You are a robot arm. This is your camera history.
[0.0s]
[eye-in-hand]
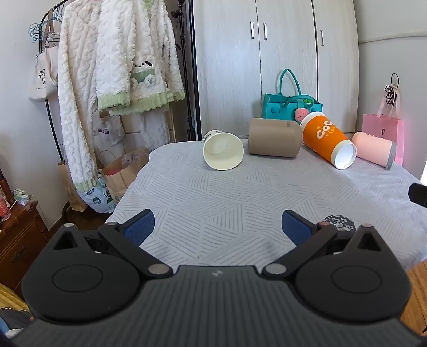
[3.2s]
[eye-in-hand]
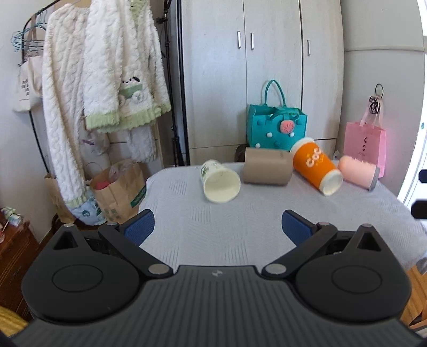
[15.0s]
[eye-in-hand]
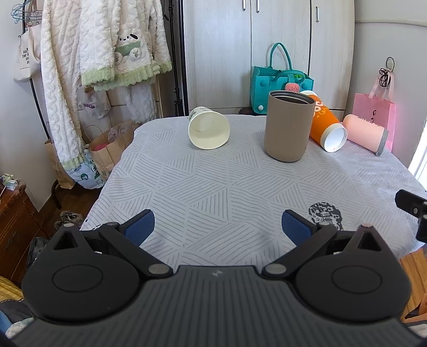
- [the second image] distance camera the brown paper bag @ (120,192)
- Along the camera's viewing axis, the brown paper bag @ (120,192) is 36.2 inches out.
